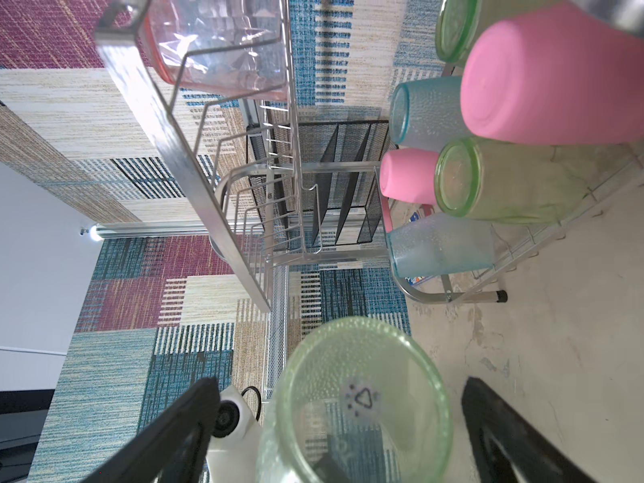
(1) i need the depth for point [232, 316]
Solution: About 82.3 cm
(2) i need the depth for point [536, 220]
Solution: About 21.9 cm
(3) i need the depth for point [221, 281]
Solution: About 86.7 cm
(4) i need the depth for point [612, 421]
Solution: About 23.0 cm
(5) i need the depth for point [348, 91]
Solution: About 54.4 cm
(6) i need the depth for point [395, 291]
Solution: About 86.6 cm
